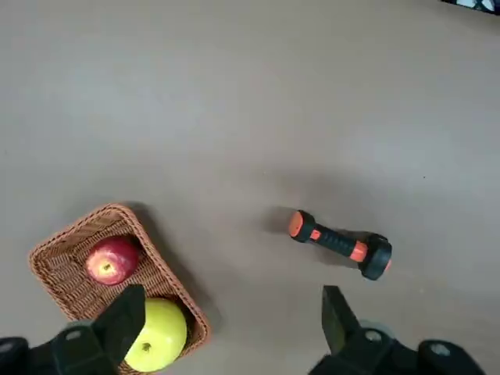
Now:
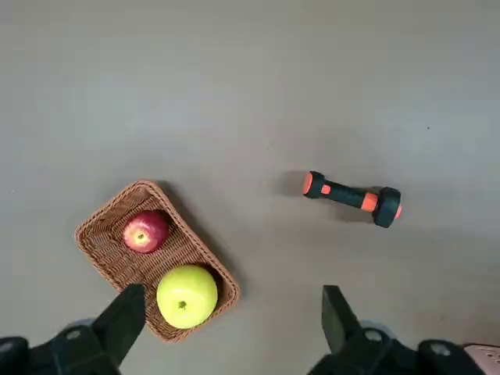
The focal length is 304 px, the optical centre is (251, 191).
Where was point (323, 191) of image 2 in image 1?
[312, 235]
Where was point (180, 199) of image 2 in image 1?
[155, 225]
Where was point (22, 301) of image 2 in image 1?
out of view
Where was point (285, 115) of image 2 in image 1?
[280, 147]
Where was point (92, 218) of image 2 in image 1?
[52, 240]
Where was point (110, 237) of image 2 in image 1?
[71, 259]
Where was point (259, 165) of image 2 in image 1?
[246, 197]
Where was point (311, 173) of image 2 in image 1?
[300, 213]
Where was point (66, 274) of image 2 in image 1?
[14, 296]
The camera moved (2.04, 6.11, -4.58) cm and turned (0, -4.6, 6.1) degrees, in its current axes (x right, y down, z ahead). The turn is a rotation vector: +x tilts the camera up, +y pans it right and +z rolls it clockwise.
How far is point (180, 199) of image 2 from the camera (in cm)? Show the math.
Same point in image 1: (155, 225)
Lens distortion: small
Corrected for the turn = (155, 225) rotated by (0, 4.6, -6.1) degrees = (185, 233)
Disparity in y = 233 - 199 = 34 px
Pixels from centre = 233 - 191 = 42 px
Depth = (focal length * move down - pixels from centre * move ahead) / disparity = (304 * 6.11 - 42 * (-4.58)) / 34 = (1857.44 - (-192.36)) / 34 = 2049.8 / 34 = 60.3 cm
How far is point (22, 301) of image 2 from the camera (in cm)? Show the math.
Same point in image 1: out of view, so can't triangulate
Depth by eye: about 64.1 cm
